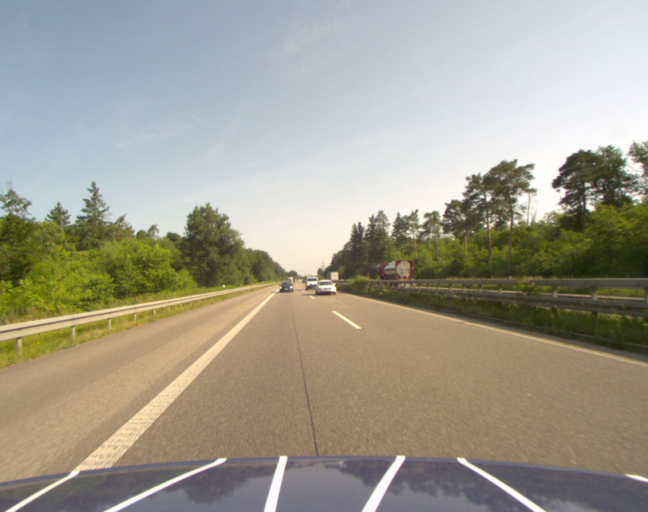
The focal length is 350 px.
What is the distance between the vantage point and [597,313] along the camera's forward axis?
924 centimetres

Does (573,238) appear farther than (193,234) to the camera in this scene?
No

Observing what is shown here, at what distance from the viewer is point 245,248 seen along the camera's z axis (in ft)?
222

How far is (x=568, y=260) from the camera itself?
43.9 meters

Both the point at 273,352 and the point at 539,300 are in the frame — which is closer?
the point at 273,352

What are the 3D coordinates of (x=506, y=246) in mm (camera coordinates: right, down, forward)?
(32250, -1335, 67780)

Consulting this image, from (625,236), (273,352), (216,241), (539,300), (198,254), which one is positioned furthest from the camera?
(216,241)

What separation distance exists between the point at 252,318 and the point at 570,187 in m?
56.5

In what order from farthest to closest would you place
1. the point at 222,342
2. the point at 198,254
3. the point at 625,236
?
the point at 198,254 → the point at 625,236 → the point at 222,342

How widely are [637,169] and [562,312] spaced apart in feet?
208

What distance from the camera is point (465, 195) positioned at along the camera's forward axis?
66656mm

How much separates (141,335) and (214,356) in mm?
4640

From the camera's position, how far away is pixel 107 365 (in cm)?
666

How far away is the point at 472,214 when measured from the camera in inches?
2564

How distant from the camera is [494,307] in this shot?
13.5 metres

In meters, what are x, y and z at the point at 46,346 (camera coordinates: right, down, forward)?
(-6.85, 2.21, 7.61)

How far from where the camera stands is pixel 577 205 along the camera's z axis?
56.7 metres

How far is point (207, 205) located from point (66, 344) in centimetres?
6252

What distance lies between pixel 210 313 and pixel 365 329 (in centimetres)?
1004

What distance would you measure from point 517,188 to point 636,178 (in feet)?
50.9

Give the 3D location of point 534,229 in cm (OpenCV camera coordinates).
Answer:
(4148, -491, 7645)

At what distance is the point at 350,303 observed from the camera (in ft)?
72.4
